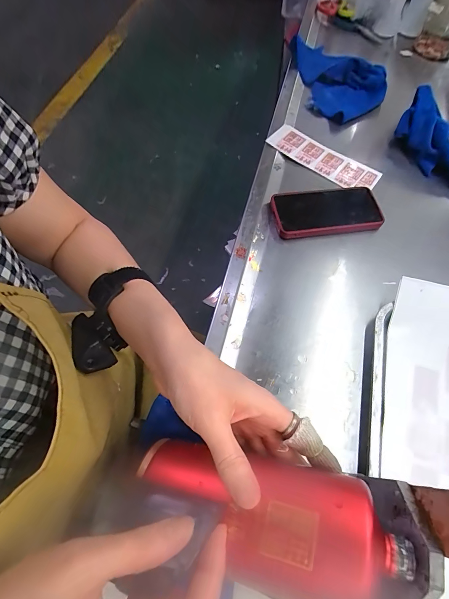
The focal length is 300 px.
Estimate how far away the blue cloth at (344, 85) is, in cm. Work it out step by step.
Opposite edges: (290, 49), (387, 83)
Physical size parallel to the image plane ≈ 21.5 cm
Apparent size = √((387 - 290)² + (83 - 49)²) = 103 px
Depth = focal length × physical size / apparent size = 300 × 21.5 / 103 = 62.6 cm
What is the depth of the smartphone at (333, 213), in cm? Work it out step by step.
Opposite edges: (272, 218), (380, 208)
Physical size parallel to the image plane ≈ 16.8 cm
Apparent size = √((380 - 272)² + (218 - 208)²) = 108 px
Depth = focal length × physical size / apparent size = 300 × 16.8 / 108 = 46.7 cm
